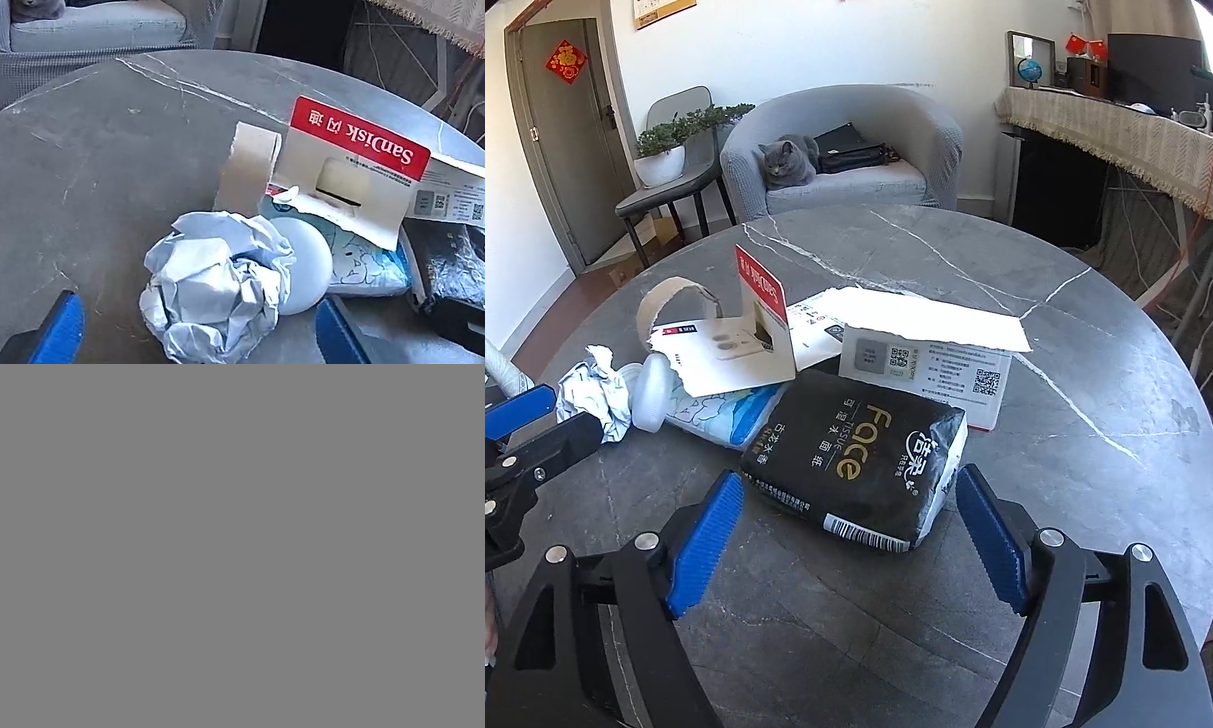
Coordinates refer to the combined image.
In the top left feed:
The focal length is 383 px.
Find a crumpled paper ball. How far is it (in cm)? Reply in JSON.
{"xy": [216, 290], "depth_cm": 10.9}
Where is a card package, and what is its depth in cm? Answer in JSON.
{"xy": [356, 172], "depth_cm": 18.4}
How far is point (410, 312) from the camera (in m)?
0.16
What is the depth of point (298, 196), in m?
0.16
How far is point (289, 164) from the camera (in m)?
0.20
